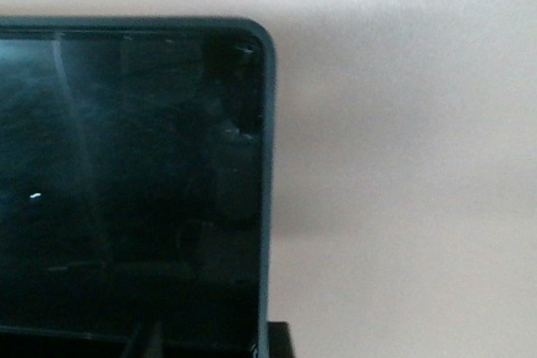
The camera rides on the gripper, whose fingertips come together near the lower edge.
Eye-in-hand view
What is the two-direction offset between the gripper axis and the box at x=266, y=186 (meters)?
right: 0.021 meters, up: 0.048 meters

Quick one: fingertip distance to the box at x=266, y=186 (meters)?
0.075 meters

